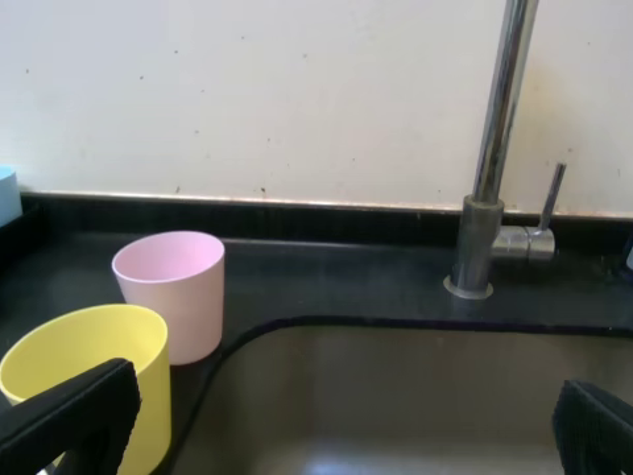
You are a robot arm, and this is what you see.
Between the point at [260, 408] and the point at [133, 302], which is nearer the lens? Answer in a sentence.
Depth-wise, of the point at [133, 302] and the point at [260, 408], the nearer is the point at [133, 302].
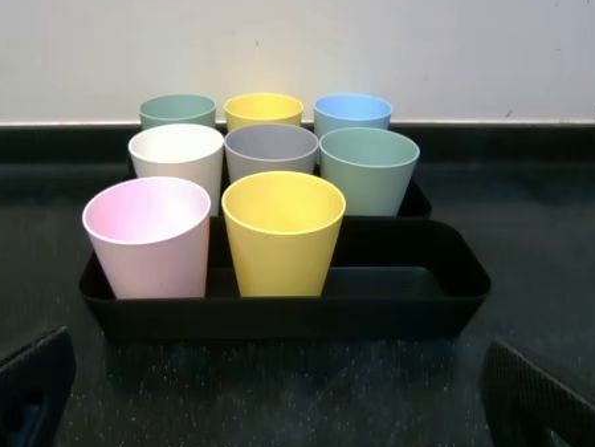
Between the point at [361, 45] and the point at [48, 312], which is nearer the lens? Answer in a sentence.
Depth-wise, of the point at [48, 312] and the point at [361, 45], the nearer is the point at [48, 312].
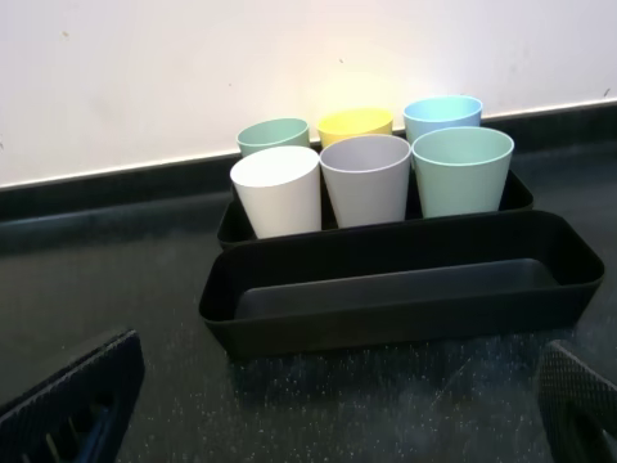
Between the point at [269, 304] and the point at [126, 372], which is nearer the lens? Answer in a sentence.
Depth-wise, of the point at [126, 372] and the point at [269, 304], the nearer is the point at [126, 372].
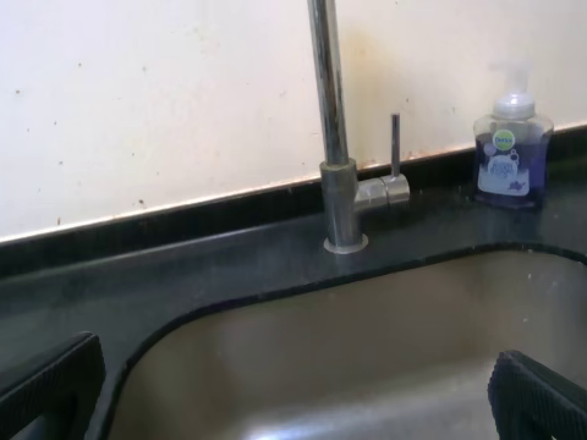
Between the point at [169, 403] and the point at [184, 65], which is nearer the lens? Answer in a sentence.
Depth-wise, of the point at [184, 65] and the point at [169, 403], the nearer is the point at [169, 403].
